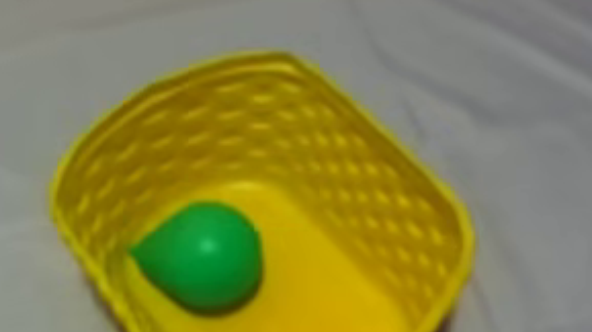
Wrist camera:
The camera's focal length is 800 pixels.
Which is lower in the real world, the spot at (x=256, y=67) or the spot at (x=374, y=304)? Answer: The spot at (x=374, y=304) is lower.
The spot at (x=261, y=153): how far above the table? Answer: It's 29 millimeters up.
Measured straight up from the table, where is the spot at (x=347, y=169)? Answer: Its height is 56 millimeters.
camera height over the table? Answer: It's 441 millimeters up.
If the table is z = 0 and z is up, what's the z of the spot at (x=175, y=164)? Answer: Its height is 41 millimeters.
